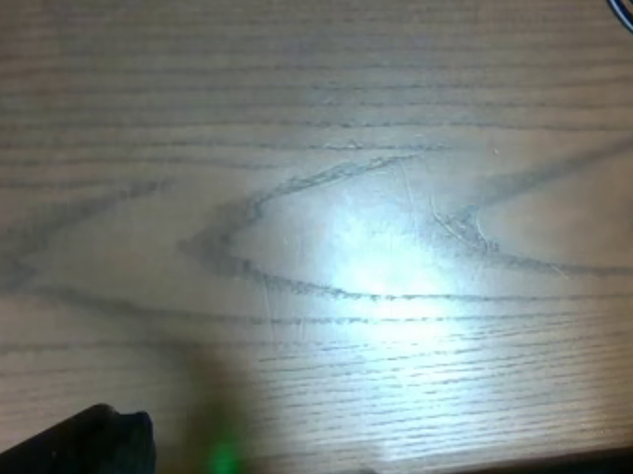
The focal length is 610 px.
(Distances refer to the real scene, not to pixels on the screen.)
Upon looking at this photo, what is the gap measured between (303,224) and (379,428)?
0.424 feet

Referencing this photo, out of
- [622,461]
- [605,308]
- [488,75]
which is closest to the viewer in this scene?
[488,75]

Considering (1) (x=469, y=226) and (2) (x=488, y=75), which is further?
(1) (x=469, y=226)

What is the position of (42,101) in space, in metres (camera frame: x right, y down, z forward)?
(-0.104, -0.053, 0.256)

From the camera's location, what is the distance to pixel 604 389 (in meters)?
0.323

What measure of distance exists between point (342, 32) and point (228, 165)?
0.073 m

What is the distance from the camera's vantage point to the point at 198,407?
32.5 centimetres

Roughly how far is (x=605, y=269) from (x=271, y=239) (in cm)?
16.6

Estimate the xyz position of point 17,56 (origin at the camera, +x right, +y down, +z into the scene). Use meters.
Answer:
(-0.110, -0.068, 0.249)

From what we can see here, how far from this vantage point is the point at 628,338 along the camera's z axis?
307mm

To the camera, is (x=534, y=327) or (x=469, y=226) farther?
(x=534, y=327)

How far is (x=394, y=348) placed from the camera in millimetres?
309

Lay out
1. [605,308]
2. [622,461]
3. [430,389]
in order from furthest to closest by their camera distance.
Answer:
[622,461] → [430,389] → [605,308]

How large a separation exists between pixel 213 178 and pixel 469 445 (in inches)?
8.15

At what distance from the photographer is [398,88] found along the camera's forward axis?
0.250m

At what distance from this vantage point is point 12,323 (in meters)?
0.302

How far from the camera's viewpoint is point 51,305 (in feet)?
0.976

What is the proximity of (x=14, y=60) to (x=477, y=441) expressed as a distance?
288mm

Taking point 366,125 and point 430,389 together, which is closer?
point 366,125

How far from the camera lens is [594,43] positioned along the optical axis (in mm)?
239

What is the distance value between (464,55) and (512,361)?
6.48 inches

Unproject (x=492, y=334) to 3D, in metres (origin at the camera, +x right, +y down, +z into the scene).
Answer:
(0.091, 0.051, 0.306)

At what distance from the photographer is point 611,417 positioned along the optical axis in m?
0.332
